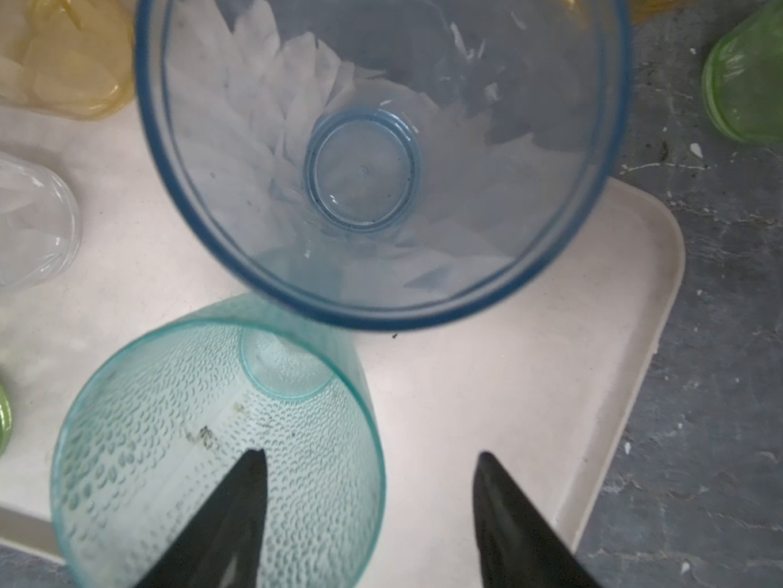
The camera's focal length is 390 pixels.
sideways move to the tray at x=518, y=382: Right 3.1 in
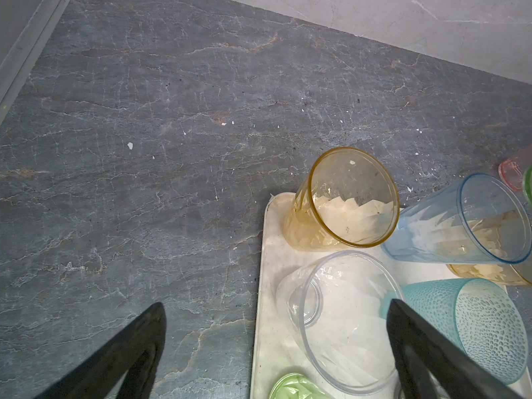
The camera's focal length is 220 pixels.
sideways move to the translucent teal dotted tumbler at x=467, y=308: Right 6.8 in
